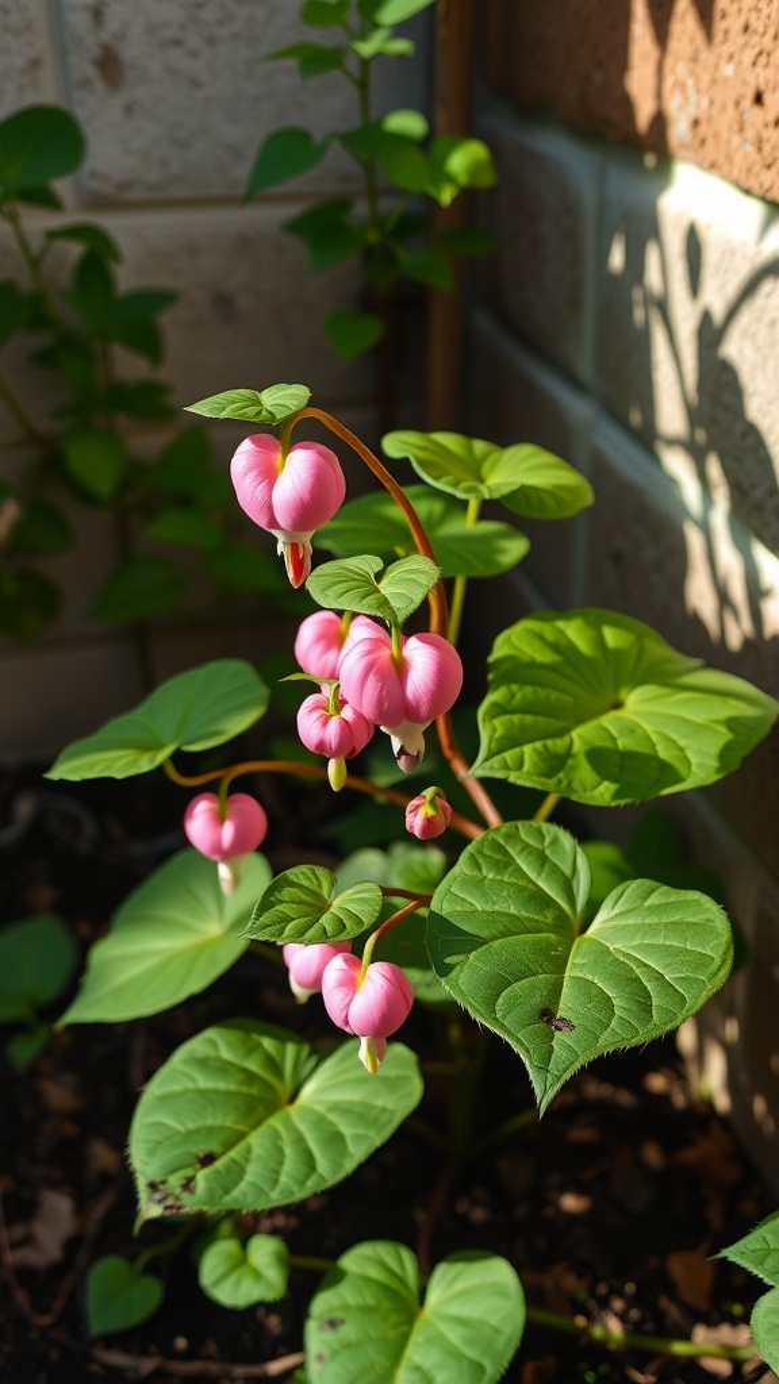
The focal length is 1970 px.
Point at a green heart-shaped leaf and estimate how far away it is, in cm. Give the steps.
Pixel: (564, 964)
Opposite edges: (432, 908), (712, 994)
Apparent size = √((712 - 432)² + (994 - 908)²) = 293 px
Real size ≈ 7.2 cm
Depth = focal length × real size / apparent size = 1970 × 7.2 / 293 = 48.4 cm
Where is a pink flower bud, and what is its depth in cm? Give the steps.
Pixel: (288, 493)
Opposite edges: (267, 434), (310, 571)
Apparent size = √((310 - 267)² + (571 - 434)²) = 144 px
Real size ≈ 3.5 cm
Depth = focal length × real size / apparent size = 1970 × 3.5 / 144 = 47.9 cm
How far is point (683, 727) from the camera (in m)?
0.539
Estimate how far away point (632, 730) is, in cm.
54.0
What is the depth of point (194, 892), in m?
0.646
